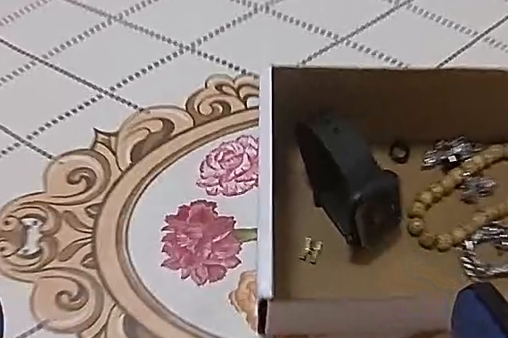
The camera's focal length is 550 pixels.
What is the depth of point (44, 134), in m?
0.336
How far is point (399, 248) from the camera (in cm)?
28.3
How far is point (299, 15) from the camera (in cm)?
38.1
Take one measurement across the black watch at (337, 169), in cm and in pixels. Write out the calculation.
True size ≈ 7.4 cm
Edges: (298, 123), (391, 231)
Size in pixels = √((391 - 298)² + (231 - 123)²) = 143 px
